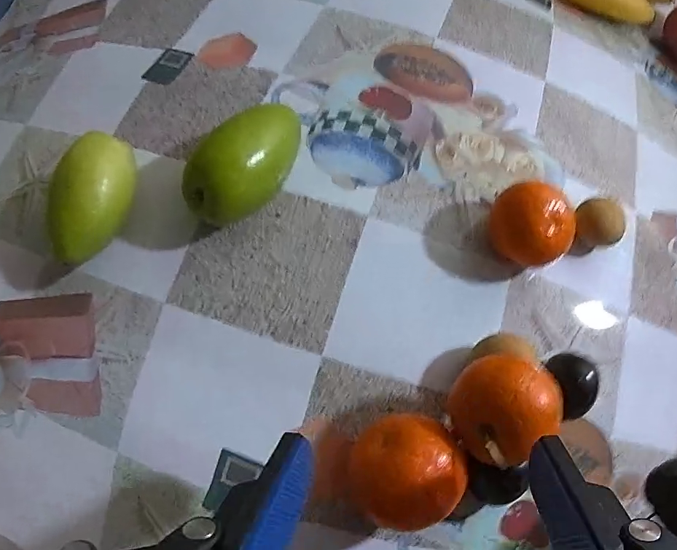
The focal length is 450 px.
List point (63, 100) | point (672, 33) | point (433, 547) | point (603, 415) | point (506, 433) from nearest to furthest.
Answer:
point (506, 433) < point (433, 547) < point (603, 415) < point (63, 100) < point (672, 33)

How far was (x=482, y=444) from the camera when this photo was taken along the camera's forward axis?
0.128 metres

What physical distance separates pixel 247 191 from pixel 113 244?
6.8cm

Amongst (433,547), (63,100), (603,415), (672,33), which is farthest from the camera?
(672,33)

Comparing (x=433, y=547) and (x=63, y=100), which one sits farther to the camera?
(x=63, y=100)

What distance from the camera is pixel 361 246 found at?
18.3cm

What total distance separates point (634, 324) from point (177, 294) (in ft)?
0.679

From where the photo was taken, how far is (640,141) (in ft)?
0.712

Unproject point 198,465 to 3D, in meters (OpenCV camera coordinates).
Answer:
(-0.054, 0.068, 0.149)

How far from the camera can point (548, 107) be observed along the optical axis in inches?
8.51

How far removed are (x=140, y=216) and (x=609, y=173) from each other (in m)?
0.234

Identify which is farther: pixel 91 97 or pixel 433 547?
pixel 91 97

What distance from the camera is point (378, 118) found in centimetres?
20.3

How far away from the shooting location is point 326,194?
0.189 metres

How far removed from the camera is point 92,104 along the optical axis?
0.649 ft

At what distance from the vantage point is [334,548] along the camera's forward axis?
142mm

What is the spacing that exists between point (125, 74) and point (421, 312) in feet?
0.645

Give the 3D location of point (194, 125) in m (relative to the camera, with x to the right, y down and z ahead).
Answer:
(-0.069, -0.071, 0.196)

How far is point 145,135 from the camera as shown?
0.193m

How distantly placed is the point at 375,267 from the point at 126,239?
0.352ft

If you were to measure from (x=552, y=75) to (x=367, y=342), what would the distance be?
0.192 meters

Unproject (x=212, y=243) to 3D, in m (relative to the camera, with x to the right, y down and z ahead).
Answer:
(-0.052, -0.013, 0.179)

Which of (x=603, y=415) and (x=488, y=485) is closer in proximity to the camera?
(x=488, y=485)
